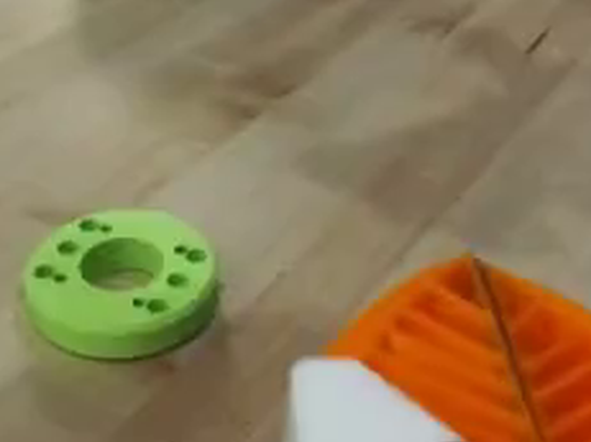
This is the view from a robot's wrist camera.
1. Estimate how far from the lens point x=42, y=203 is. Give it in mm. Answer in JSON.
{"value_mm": 492}
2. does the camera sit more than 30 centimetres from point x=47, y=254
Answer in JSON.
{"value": true}
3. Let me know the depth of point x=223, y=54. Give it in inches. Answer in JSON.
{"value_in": 25.3}
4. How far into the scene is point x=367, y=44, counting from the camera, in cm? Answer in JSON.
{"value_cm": 66.5}
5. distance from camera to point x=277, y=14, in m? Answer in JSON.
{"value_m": 0.700}
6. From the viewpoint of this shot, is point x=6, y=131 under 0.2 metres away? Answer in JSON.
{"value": false}
